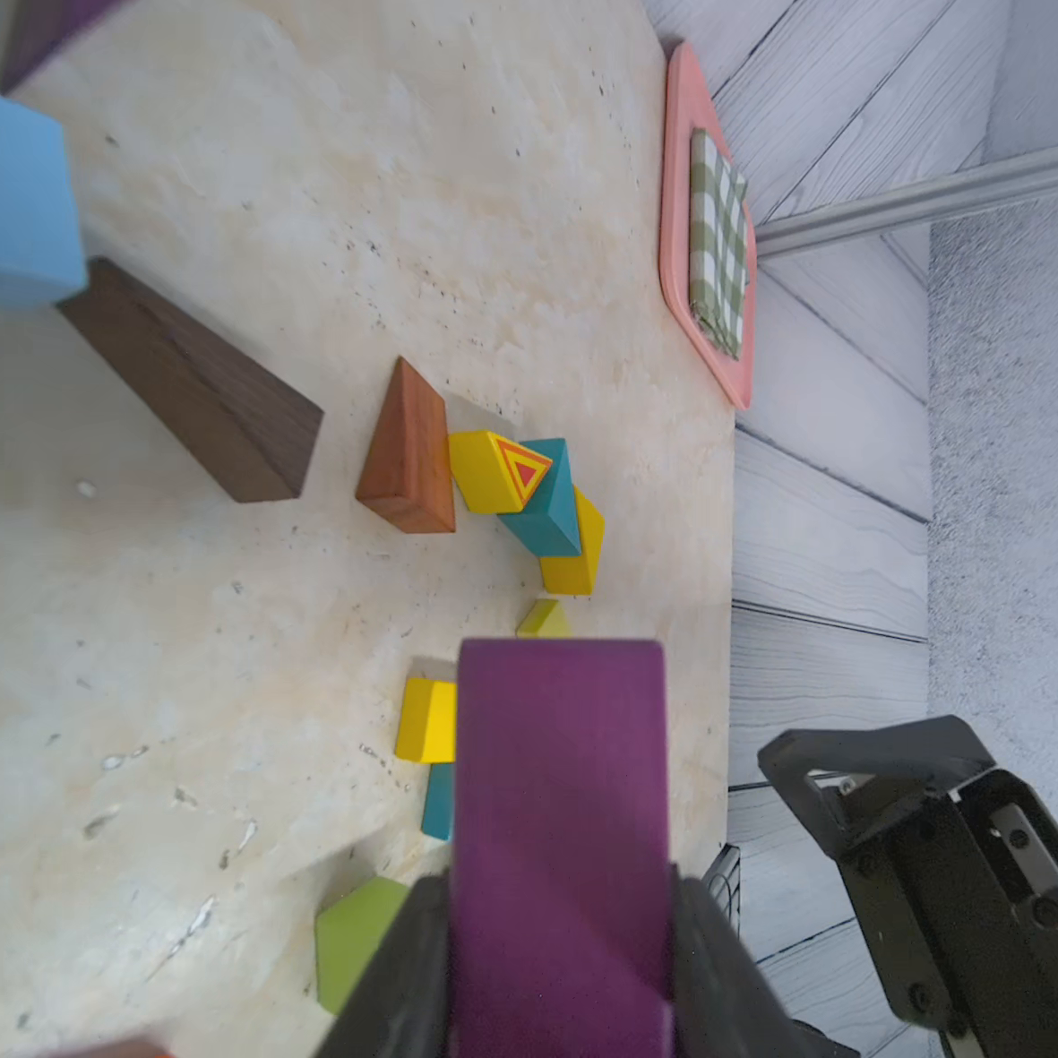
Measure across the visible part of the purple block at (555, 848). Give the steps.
True span ≈ 2.8 cm
Edge pixels: (453, 849), (667, 848)
Span in pixels = √((667 - 453)² + (849 - 848)²) = 214 px
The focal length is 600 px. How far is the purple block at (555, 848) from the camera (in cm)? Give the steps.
Depth = focal length · true span / span in pixels = 600 · 2.8 / 214 = 7.9 cm
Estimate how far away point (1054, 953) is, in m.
0.160
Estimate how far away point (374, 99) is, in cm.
22.6
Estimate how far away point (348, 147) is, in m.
0.216
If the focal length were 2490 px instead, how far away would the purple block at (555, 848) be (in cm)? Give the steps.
Depth = focal length · true span / span in pixels = 2490 · 2.8 / 214 = 32.6 cm
